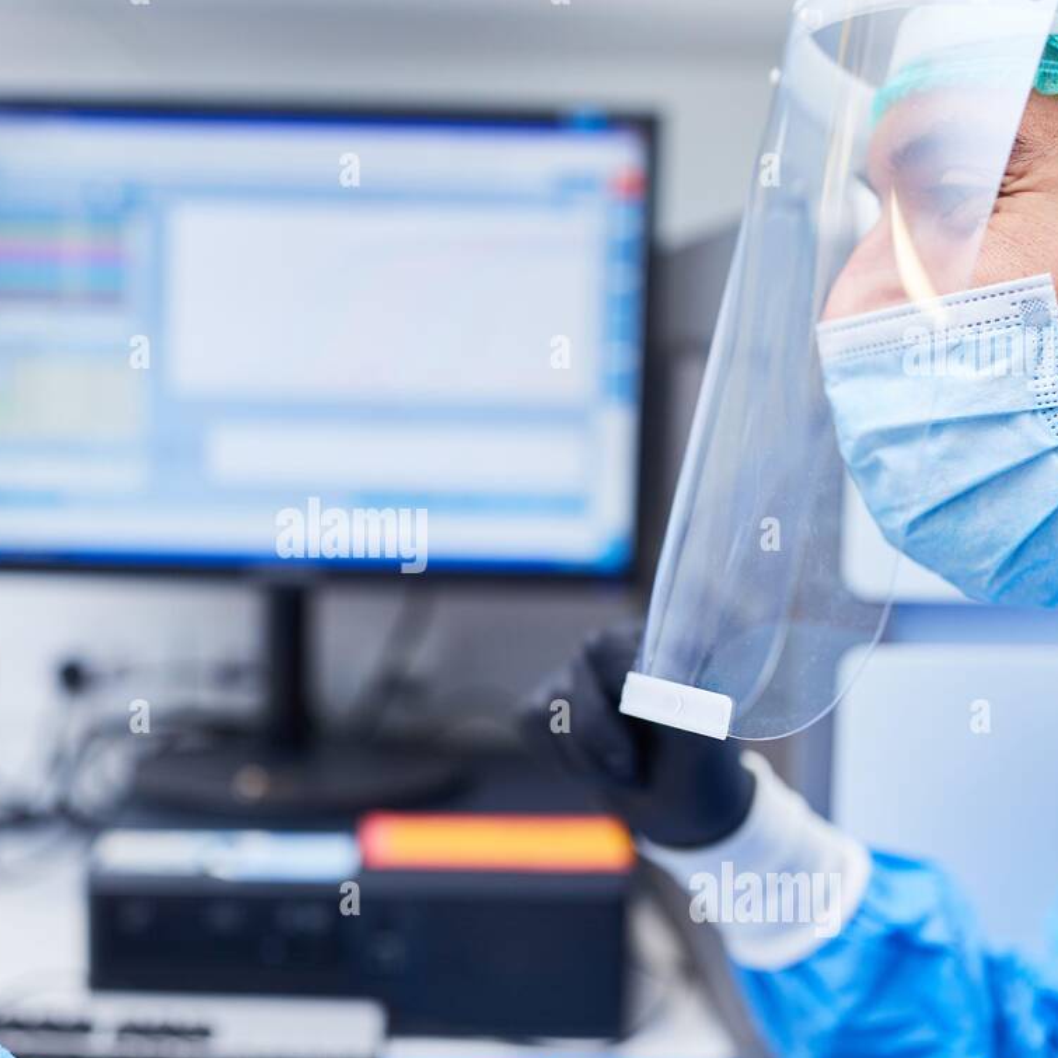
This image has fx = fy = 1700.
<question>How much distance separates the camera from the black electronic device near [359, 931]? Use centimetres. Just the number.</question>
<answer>106.5</answer>
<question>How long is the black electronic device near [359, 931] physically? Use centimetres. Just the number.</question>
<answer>34.1</answer>
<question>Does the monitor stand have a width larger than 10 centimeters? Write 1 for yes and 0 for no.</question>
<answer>1</answer>
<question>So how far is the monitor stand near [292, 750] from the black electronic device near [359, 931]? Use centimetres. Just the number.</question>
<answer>24.1</answer>
